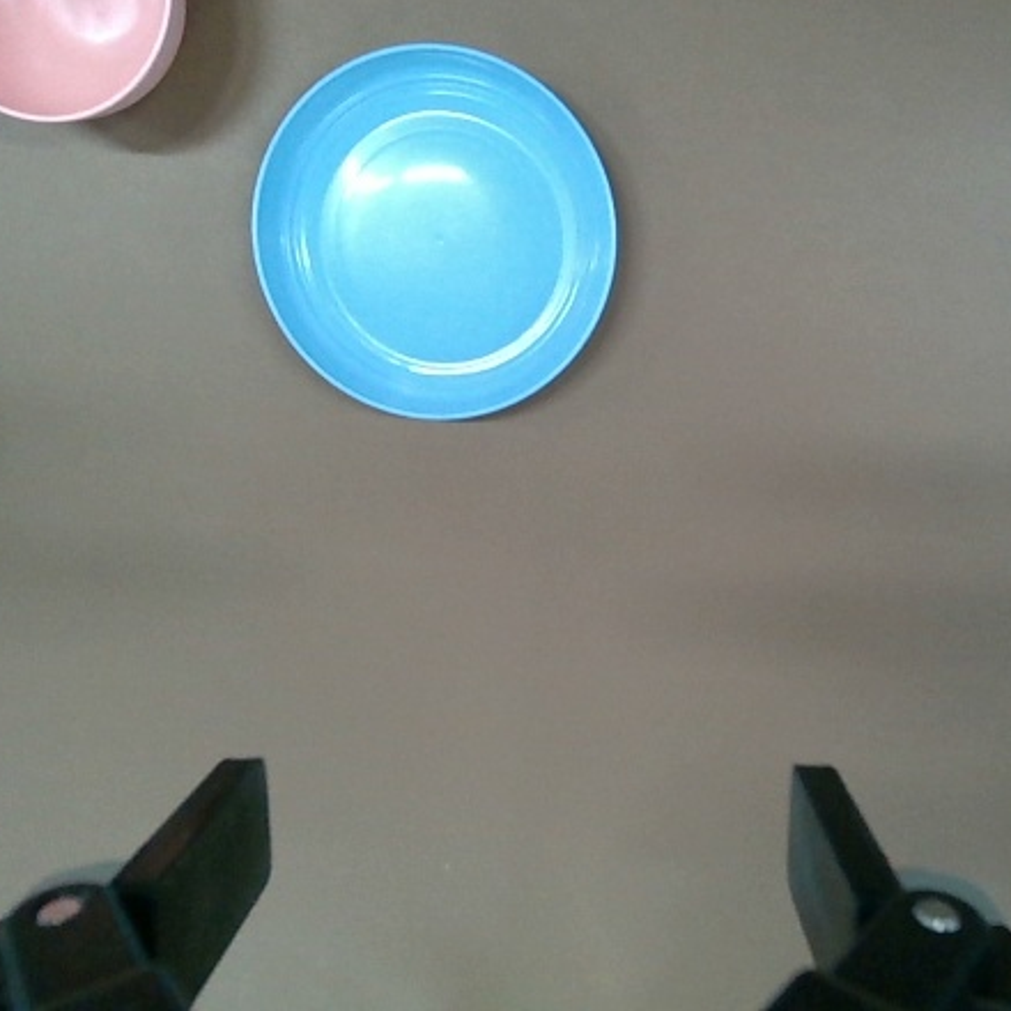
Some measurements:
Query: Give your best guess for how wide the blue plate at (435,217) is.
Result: about 197 millimetres
